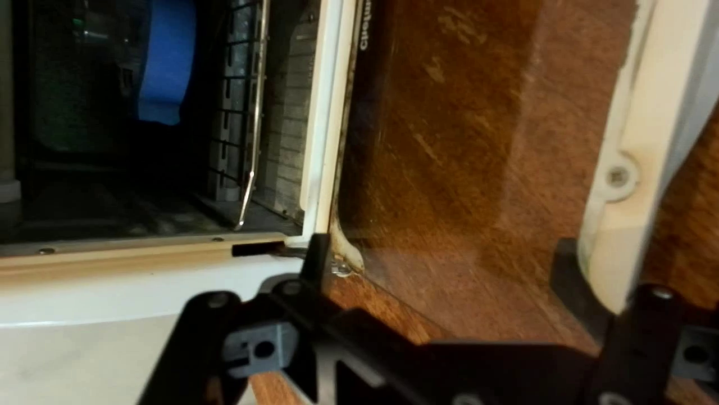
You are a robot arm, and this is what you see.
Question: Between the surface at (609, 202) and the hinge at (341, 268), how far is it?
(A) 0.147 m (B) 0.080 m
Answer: (A) 0.147 m

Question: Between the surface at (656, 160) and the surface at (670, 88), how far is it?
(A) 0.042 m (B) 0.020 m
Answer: (B) 0.020 m

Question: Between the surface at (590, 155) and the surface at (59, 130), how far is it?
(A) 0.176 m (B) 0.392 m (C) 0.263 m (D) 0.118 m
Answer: (B) 0.392 m

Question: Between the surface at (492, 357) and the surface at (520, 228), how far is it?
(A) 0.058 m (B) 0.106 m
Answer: (B) 0.106 m

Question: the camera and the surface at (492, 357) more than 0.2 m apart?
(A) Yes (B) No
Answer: (B) No

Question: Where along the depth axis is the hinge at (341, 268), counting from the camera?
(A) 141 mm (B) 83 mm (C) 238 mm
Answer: (C) 238 mm

